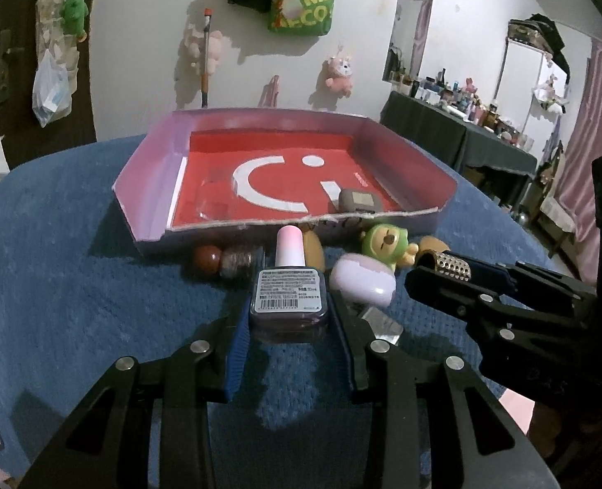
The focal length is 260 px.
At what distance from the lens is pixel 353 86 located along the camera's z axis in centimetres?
132.2

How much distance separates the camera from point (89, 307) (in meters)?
0.14

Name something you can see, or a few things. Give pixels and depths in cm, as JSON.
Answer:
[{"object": "polish bottle", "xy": [289, 287], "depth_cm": 11.7}, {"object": "tray", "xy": [146, 188], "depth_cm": 20.5}]

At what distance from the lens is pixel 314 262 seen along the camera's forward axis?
0.621 ft

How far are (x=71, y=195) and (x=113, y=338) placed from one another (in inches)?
9.18

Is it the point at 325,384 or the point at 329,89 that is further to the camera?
the point at 329,89

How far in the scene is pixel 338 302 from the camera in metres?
0.11

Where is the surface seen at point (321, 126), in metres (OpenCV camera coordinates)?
(0.034, -0.185, 0.371)

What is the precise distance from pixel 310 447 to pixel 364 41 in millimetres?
1699

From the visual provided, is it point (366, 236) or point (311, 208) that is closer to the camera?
point (366, 236)

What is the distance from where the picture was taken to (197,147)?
328 mm

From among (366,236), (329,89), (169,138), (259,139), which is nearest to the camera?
(366,236)

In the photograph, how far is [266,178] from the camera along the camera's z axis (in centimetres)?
30.6

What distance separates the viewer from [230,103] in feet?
3.95

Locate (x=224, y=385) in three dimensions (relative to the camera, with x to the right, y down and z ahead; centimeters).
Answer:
(-2.2, 4.3, 6.6)

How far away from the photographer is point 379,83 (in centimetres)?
134.9

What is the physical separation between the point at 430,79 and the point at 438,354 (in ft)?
6.16

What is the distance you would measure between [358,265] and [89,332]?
0.668ft
